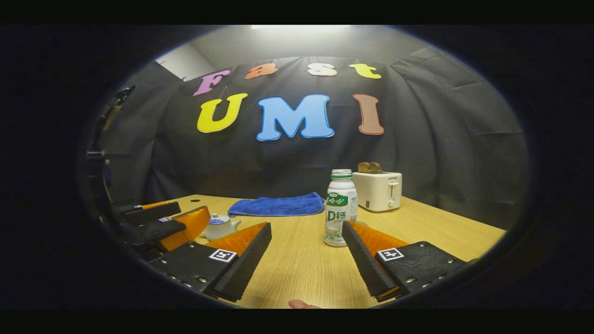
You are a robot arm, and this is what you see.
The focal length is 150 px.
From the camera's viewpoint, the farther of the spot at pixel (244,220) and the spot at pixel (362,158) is the spot at pixel (362,158).
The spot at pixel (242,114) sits 0.712 meters from the camera.
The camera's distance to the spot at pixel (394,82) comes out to 0.603 meters.
